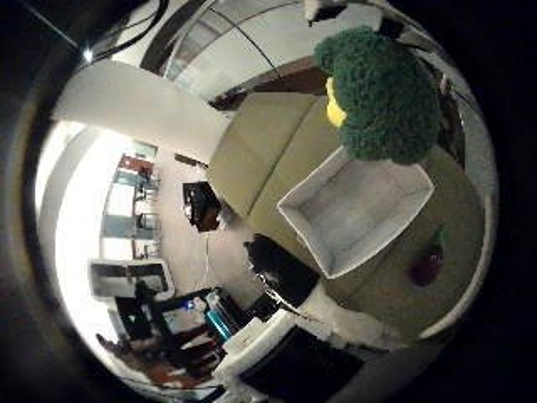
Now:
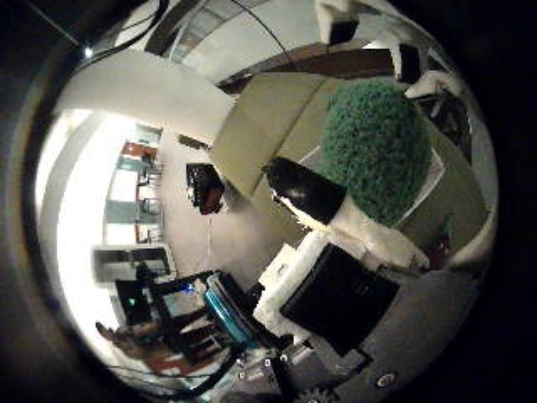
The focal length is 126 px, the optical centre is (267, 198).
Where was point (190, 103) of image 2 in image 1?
[185, 122]
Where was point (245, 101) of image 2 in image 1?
[240, 120]
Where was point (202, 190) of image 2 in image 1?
[198, 209]
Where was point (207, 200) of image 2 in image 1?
[204, 218]
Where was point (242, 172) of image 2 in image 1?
[238, 193]
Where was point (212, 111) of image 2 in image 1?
[207, 130]
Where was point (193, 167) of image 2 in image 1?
[190, 185]
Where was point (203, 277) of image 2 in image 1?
[202, 295]
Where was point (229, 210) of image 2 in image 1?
[226, 228]
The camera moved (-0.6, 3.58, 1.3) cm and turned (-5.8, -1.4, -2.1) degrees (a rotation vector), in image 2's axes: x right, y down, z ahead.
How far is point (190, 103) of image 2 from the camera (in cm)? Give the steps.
In image 1: (185, 122)
Lens distortion: too large to triangulate
Depth ≈ 68.8 cm
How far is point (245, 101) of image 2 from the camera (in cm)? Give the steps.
In image 1: (240, 120)
Lens distortion: too large to triangulate
Depth ≈ 71.0 cm
